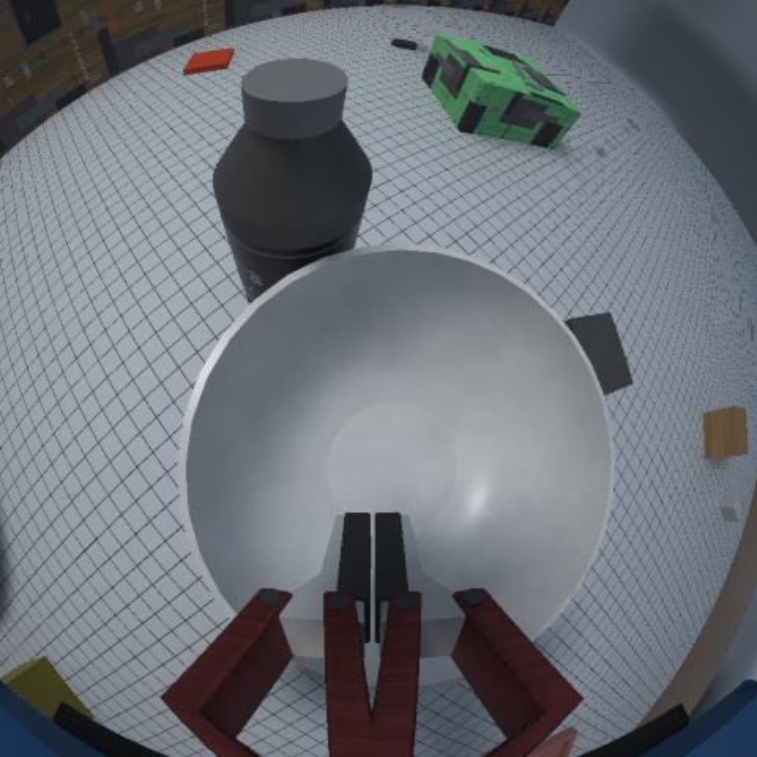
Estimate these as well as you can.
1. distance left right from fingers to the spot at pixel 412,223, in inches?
1.0 in to the right.
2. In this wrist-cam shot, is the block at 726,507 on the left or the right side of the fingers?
Right.
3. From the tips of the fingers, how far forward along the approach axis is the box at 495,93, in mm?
~188 mm.
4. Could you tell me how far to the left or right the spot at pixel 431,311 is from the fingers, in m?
0.027 m to the right.
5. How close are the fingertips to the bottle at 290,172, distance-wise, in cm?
~11.2 cm.
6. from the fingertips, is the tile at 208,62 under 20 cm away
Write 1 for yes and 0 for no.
0
